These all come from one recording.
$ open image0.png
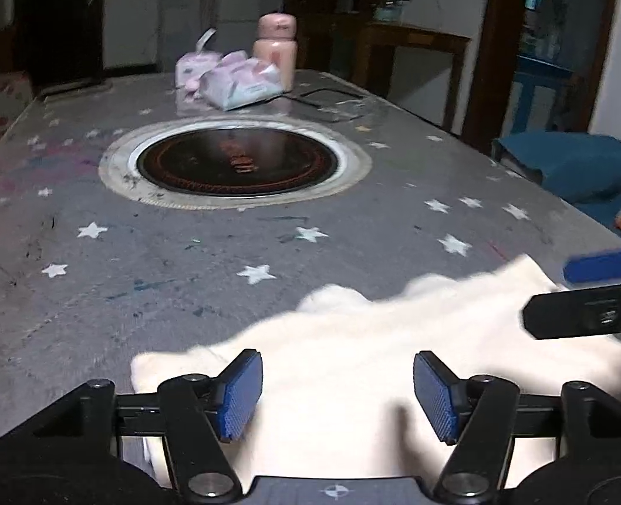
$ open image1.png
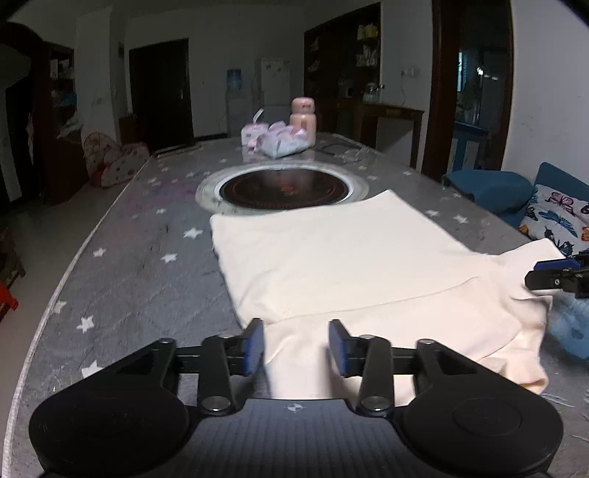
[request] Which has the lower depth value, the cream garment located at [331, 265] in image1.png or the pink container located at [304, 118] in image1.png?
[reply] the cream garment
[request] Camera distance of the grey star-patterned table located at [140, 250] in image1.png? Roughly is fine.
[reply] 0.31 m
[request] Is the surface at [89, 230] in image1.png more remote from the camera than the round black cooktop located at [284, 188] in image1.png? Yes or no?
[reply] yes
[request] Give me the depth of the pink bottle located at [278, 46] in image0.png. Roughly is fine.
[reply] 0.73 m
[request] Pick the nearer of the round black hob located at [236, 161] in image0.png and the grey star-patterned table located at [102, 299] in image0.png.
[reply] the grey star-patterned table
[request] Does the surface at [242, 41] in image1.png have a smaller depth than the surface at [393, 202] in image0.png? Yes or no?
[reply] no
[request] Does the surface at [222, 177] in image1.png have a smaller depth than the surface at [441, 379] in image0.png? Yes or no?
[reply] no
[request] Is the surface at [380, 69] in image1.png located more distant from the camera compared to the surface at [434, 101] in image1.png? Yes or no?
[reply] yes
